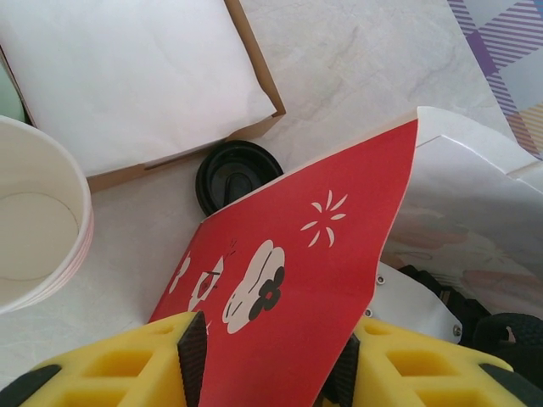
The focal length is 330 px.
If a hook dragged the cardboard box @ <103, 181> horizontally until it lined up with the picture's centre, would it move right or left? Right.
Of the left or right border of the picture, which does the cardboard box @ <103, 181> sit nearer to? Left.
